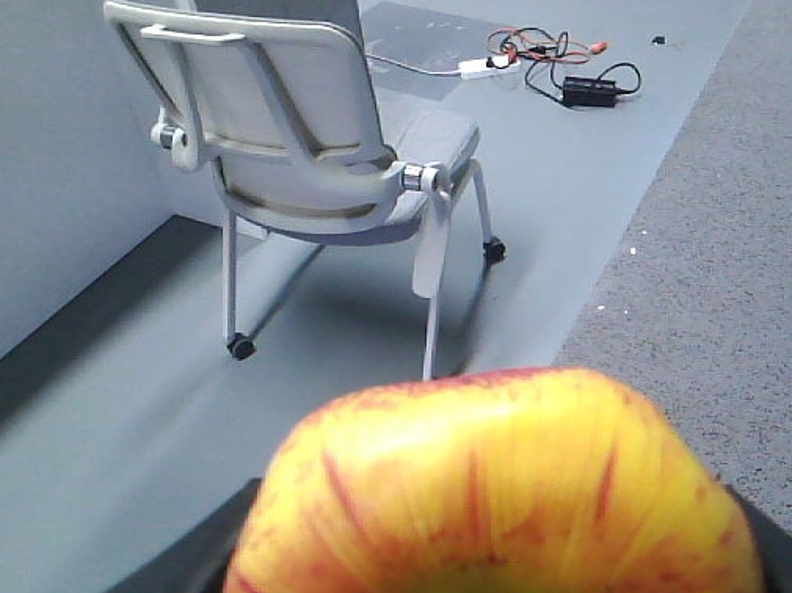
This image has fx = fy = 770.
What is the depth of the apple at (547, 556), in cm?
9.0
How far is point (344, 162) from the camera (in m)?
1.305
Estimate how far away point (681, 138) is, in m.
0.893
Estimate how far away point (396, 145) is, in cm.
160.8
